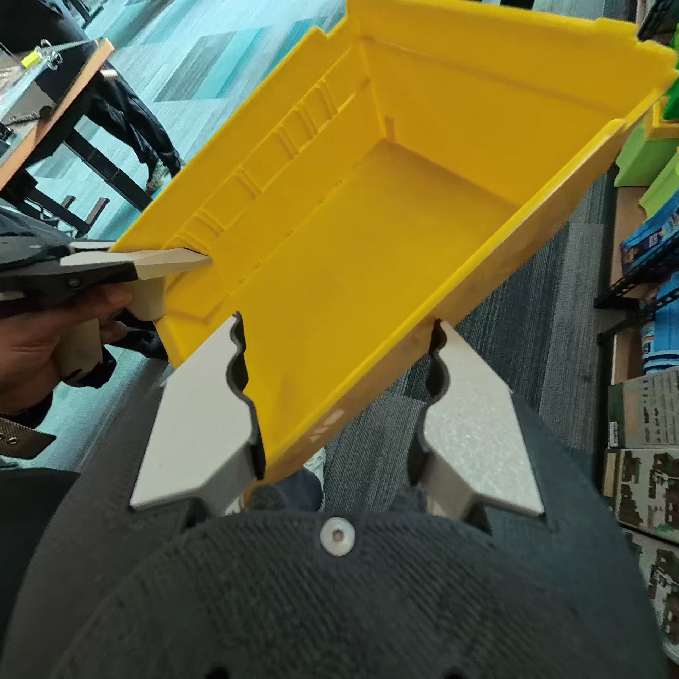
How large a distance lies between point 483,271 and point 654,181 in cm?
144.1

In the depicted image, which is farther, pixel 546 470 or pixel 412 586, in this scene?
pixel 546 470

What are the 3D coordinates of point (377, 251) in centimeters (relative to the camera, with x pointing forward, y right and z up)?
(24.6, 3.3, 7.6)

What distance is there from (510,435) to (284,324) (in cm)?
21.1

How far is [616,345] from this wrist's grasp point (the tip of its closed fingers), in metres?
1.195

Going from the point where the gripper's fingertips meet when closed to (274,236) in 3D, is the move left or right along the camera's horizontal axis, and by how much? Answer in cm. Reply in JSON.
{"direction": "left", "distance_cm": 6.4}

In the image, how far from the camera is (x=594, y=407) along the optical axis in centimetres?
96.3

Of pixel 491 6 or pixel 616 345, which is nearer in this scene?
pixel 491 6

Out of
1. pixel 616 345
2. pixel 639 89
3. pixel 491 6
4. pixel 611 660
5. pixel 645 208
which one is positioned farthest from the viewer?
pixel 645 208

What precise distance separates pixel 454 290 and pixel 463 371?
0.046 m

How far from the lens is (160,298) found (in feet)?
0.815

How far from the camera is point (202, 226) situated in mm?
244

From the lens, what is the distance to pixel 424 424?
77 mm

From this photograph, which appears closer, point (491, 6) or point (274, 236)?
point (491, 6)

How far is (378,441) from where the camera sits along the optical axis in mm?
1097

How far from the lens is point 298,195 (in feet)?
0.888

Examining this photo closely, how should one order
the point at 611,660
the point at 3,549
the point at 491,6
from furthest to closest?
the point at 3,549 → the point at 491,6 → the point at 611,660

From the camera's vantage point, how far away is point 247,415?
0.078 meters

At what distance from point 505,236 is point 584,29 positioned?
101 millimetres

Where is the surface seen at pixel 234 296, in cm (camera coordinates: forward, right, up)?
(29.2, -10.7, 4.4)

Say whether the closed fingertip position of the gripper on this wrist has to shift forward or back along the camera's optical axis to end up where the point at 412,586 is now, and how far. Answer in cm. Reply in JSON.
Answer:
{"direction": "back", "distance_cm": 10.8}

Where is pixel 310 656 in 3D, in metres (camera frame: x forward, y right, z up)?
(0.038, -0.004, -0.042)

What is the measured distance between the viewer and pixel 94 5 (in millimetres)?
3837

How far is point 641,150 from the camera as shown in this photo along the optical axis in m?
0.977

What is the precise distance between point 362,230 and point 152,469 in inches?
9.46

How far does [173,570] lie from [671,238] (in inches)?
46.81

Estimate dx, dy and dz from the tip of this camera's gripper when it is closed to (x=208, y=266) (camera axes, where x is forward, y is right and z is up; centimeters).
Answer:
(11.3, -12.2, 5.4)
